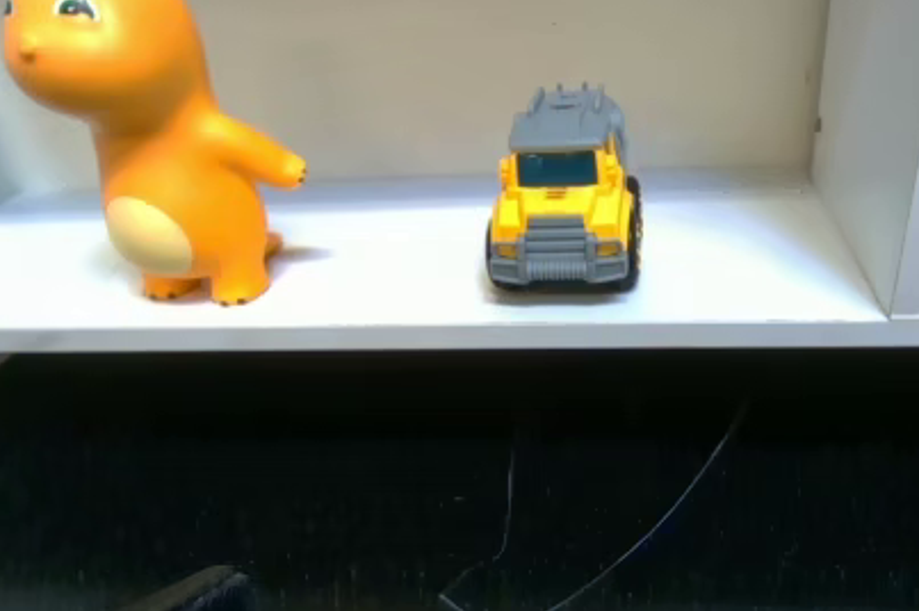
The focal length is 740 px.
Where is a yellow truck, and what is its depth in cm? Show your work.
Position in the image: (564, 194)
Opposite edges: (562, 284), (566, 88)
Apparent size = √((566 - 562)² + (284 - 88)²) = 196 px
True size ≈ 8.2 cm
Distance = focal length · true size / apparent size = 740 · 8.2 / 196 = 31.0 cm
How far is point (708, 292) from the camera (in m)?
0.31
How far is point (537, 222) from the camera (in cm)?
29.0
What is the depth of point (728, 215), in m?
0.39
